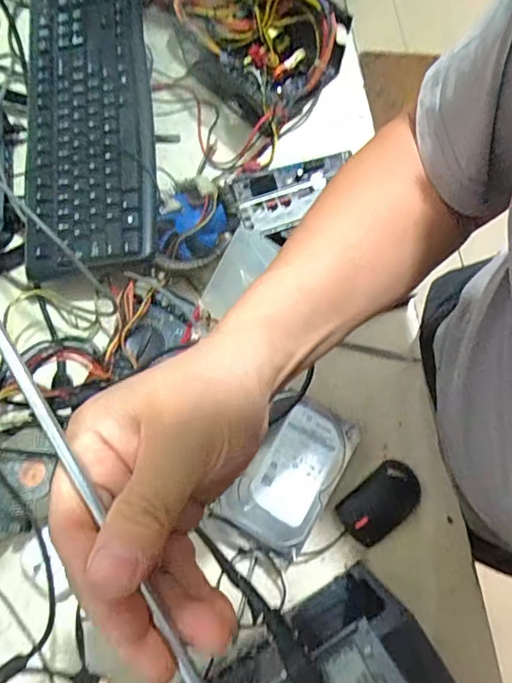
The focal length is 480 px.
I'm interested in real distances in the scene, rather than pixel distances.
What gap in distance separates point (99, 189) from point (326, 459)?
37.8cm

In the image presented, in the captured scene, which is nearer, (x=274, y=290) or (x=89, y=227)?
(x=274, y=290)

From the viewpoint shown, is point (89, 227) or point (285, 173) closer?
point (89, 227)

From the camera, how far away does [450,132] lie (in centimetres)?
27.2

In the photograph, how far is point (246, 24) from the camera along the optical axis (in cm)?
59.4

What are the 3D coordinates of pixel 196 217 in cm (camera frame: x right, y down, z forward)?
(-6.7, -14.0, 54.2)

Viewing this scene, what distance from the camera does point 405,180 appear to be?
29.3cm

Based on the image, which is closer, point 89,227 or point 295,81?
point 89,227

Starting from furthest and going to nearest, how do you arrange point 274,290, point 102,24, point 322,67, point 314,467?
1. point 322,67
2. point 102,24
3. point 314,467
4. point 274,290

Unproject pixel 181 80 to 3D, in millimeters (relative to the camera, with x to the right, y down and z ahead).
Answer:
(-96, -334, 617)

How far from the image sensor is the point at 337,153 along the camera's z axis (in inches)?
24.04

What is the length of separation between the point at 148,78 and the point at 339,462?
51.7 centimetres

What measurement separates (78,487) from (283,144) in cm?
54.3

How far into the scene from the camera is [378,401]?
0.542m

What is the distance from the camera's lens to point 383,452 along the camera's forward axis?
21.22 inches

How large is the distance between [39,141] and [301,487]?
0.472 meters

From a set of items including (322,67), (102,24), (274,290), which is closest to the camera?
(274,290)

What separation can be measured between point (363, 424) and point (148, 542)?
405 mm

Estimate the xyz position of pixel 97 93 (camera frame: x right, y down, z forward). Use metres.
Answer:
(-0.183, -0.285, 0.554)

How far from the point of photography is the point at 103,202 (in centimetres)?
52.5

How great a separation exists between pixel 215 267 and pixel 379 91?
81.5 centimetres

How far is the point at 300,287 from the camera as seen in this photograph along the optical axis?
0.254 meters

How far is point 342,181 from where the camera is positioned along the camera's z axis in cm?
31.7
